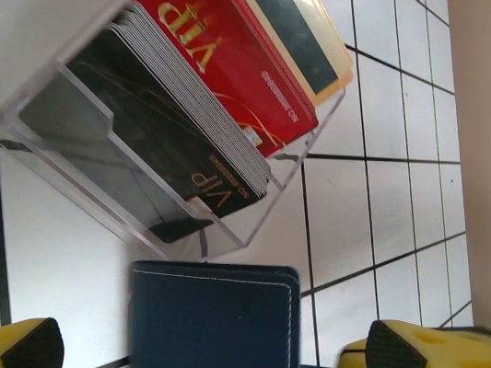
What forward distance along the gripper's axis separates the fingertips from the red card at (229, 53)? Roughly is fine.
Approx. 9 cm.
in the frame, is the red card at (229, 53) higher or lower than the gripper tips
The red card at (229, 53) is higher in the frame.
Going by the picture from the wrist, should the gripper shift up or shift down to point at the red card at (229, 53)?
The gripper should go up.
